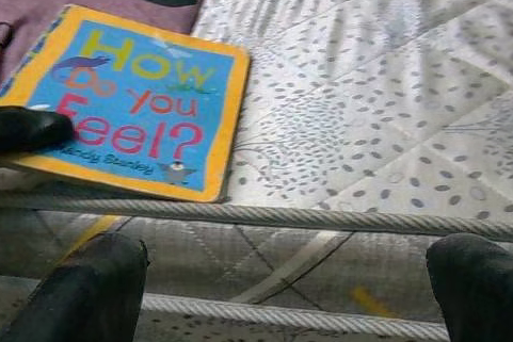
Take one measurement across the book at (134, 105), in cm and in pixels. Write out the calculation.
Physical size: about 16.9 cm
Edges: (9, 78), (234, 127)
Size in pixels = sqrt((234 - 9)^2 + (127 - 78)^2) = 230 px
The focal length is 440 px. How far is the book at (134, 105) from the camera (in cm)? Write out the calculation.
Distance = focal length * physical size / size in pixels = 440 * 16.9 / 230 = 32.3 cm
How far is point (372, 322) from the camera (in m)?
0.28
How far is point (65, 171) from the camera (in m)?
0.28
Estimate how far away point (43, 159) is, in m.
0.28
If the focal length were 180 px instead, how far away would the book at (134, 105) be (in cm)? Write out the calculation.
Distance = focal length * physical size / size in pixels = 180 * 16.9 / 230 = 13.2 cm
